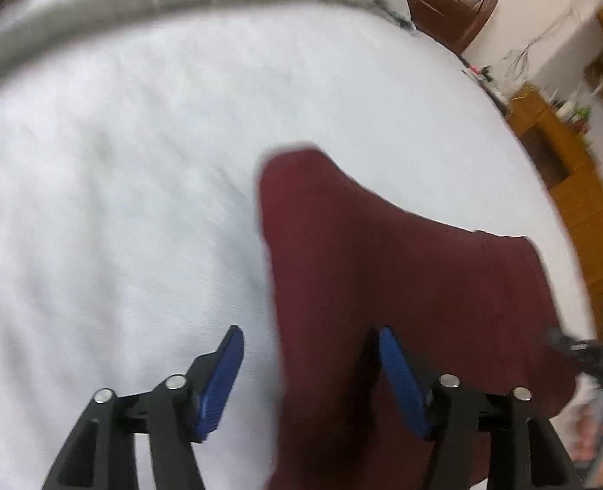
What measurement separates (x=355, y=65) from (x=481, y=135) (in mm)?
371

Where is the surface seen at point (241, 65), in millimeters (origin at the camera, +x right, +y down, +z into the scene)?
(-79, -237, 286)

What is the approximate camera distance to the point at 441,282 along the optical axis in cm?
16.7

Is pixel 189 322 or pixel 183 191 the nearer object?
pixel 189 322

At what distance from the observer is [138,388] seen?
10.8 cm

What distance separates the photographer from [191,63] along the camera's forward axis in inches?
10.05

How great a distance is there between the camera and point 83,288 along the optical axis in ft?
0.39

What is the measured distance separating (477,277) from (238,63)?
36.5 cm

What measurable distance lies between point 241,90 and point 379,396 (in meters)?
0.31

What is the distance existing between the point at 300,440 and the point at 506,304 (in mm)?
195

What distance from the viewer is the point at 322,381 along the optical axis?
0.372 ft

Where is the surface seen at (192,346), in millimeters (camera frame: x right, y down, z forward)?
(-61, 56, 133)

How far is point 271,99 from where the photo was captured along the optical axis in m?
0.27

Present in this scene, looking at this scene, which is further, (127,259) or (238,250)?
(238,250)

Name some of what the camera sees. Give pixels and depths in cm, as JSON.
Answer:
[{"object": "dark red pants", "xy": [399, 294], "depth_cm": 15.2}, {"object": "white bed sheet", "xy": [117, 203], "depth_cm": 15.3}]

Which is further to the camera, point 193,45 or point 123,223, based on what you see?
point 193,45

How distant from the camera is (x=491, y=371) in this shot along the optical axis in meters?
0.14

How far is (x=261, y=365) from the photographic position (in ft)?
0.47
